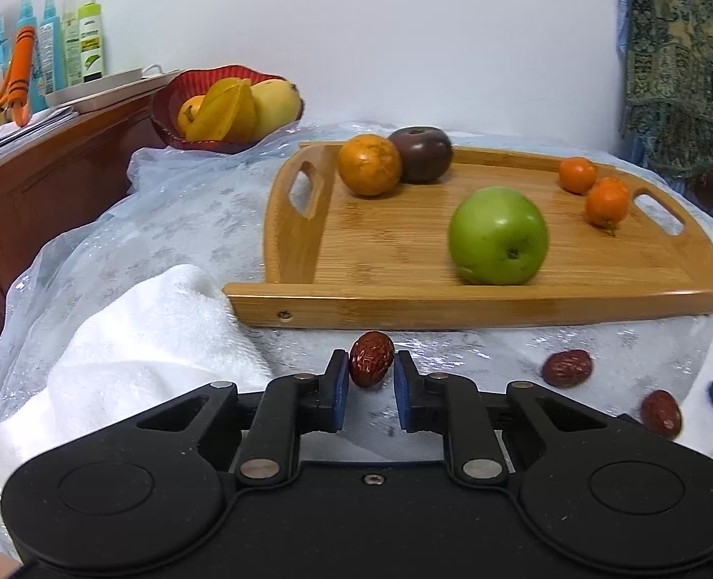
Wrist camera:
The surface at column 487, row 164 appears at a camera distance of 388 millimeters.
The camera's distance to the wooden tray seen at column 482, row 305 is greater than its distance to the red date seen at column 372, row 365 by 31 millimeters.
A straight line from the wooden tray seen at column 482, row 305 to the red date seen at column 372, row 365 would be 70 millimeters long.
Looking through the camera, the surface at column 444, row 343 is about 194 millimeters away.
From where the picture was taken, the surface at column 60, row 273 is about 258 millimeters away.
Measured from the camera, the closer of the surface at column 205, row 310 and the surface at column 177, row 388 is the surface at column 177, row 388.
